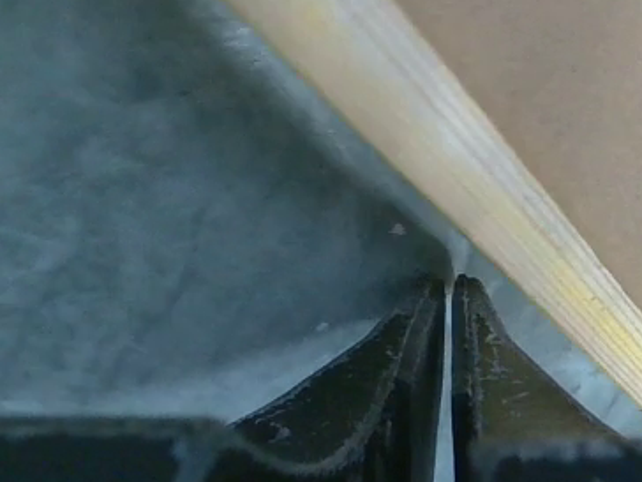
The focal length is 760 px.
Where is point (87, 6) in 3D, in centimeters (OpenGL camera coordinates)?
(-2.9, 3.0, -10.1)

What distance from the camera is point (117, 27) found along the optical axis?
104 millimetres

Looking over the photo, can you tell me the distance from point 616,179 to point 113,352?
97mm

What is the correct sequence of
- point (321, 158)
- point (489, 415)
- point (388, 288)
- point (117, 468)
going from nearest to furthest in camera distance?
point (117, 468), point (489, 415), point (321, 158), point (388, 288)

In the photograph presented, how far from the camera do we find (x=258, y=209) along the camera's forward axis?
12.7cm

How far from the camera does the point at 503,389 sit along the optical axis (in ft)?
0.285

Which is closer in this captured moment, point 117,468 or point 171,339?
point 117,468

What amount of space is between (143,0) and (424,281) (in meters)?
0.074

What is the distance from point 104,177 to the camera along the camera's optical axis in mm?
114

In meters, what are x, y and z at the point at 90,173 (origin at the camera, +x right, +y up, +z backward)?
(-0.031, 0.010, -0.113)

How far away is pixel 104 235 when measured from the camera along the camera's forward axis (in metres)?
0.119

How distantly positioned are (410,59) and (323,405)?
0.050 meters

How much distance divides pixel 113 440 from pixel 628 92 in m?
0.125

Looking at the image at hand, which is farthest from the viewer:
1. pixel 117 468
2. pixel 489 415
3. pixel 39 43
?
pixel 39 43

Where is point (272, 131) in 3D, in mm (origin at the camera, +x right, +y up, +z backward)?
(-7, 17, -121)

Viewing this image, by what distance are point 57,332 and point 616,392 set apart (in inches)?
5.45

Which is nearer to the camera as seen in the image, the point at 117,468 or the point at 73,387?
the point at 117,468

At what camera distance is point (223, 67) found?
0.368ft

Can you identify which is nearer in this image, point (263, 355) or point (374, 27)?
point (374, 27)

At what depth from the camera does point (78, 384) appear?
0.429ft

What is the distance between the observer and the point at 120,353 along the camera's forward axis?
0.430ft

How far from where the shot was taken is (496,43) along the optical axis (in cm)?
12.0

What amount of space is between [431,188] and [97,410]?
6.6 cm
